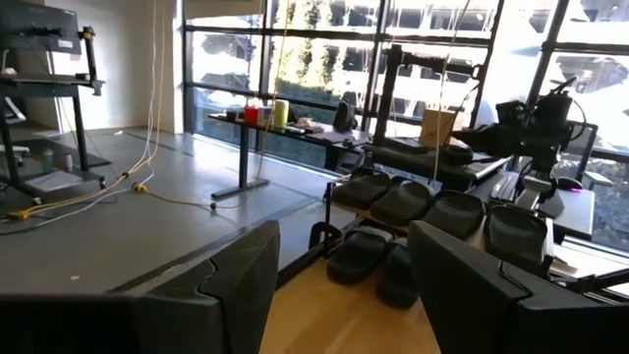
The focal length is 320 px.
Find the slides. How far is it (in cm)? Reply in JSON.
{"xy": [431, 212], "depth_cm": 58.5}
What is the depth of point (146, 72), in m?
4.97
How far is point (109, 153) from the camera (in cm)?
389.2
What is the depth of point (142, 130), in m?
5.17
